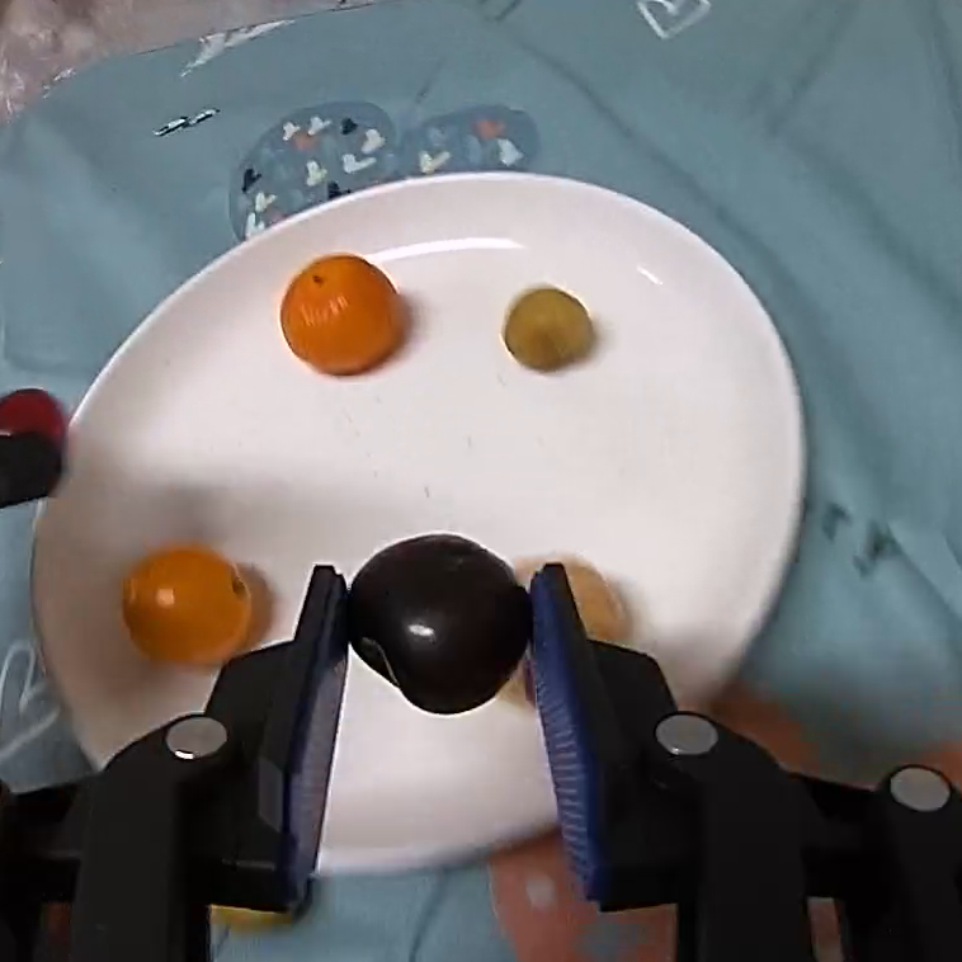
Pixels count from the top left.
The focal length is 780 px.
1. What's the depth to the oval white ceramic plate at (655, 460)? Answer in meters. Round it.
0.23m or so.
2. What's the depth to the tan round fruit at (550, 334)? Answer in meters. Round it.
0.26m or so.
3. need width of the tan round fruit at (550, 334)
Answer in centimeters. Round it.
The tan round fruit at (550, 334): about 3cm.
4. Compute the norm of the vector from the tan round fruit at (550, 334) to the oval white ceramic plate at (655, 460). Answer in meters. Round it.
They're about 0.06m apart.
